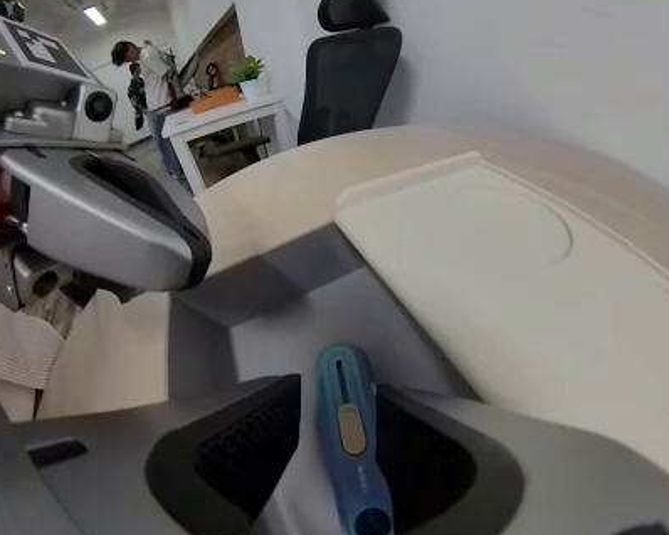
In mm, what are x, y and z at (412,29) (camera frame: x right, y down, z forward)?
(243, -741, 582)

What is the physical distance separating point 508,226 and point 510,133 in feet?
1.84

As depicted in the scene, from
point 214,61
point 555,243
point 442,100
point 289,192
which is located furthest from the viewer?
point 214,61

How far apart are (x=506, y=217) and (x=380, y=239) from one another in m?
0.09

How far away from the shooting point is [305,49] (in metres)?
1.04

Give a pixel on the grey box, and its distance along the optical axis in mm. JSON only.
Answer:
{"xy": [224, 307], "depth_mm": 176}

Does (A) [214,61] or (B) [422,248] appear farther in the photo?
(A) [214,61]

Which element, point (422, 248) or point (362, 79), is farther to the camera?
point (362, 79)

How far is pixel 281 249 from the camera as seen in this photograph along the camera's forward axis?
16.9 centimetres

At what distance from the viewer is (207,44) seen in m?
2.17

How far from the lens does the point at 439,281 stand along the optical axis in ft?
0.40

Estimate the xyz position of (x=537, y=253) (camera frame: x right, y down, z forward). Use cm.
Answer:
(11.7, -0.7, 12.3)

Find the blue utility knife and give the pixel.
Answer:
(345,441)

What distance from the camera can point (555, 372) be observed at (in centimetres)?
8.0

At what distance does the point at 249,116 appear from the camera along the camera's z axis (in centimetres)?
106.0

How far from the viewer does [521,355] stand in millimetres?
89

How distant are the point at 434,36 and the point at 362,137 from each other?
451 mm

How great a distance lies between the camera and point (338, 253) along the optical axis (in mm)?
190

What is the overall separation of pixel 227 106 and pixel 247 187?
1076 mm
